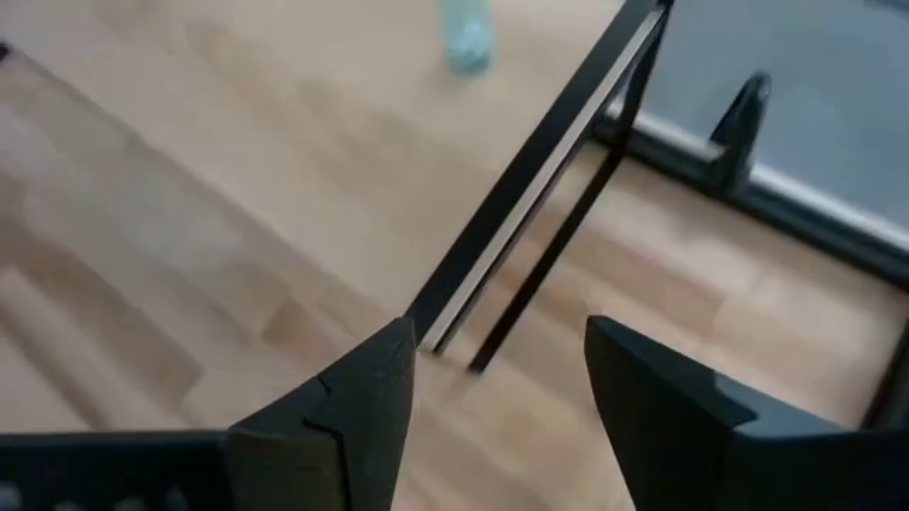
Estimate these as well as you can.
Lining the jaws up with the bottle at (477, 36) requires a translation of 5 mm to the left and 77 mm up.
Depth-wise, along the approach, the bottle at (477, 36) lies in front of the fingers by 139 mm.
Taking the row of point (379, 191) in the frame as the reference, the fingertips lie below it.
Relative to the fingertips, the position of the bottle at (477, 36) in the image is higher.
